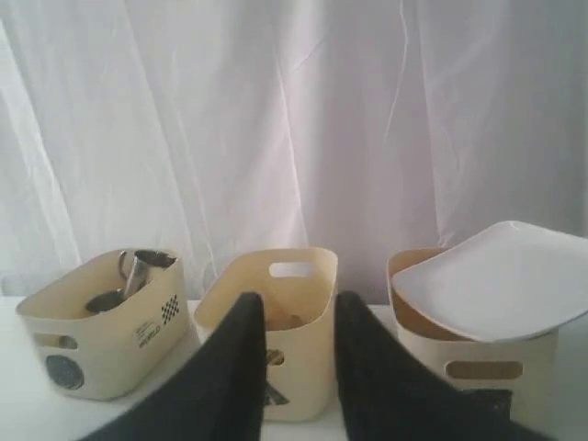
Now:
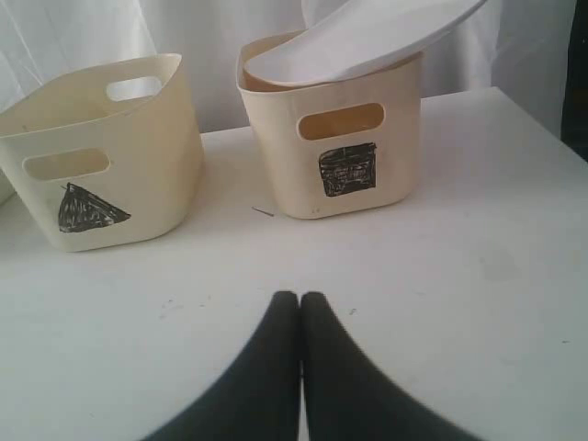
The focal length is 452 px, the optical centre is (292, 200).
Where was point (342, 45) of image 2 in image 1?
[483, 287]
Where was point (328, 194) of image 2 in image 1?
hidden
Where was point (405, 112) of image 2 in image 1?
[543, 371]
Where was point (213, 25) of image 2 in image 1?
[360, 219]
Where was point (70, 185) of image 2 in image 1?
hidden
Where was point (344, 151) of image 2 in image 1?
[483, 391]
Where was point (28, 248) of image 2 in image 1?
hidden
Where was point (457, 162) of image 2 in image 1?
[585, 400]
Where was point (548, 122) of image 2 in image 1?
out of view
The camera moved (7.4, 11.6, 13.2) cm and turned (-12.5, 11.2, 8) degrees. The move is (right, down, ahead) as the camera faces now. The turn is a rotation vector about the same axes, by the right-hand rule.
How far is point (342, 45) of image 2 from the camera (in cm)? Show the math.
In image 1: (483, 287)
Lens distortion: small
Corrected for the turn = (483, 287) rotated by (12.5, -11.2, -8) degrees = (387, 166)
Parallax in y = 166 − 45 = 121 px
Pixels from centre = 166 − 200 = -34 px
Depth = (focal length × move down − pixels from centre × move ahead) / parallax = (452 × 11.6 − (-34) × 13.2) / 121 = (5243.2 − (-448.8)) / 121 = 5692 / 121 = 47.0 cm
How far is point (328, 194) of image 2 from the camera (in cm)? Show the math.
In image 1: hidden, so can't triangulate
Depth by eye ≈ 45.9 cm
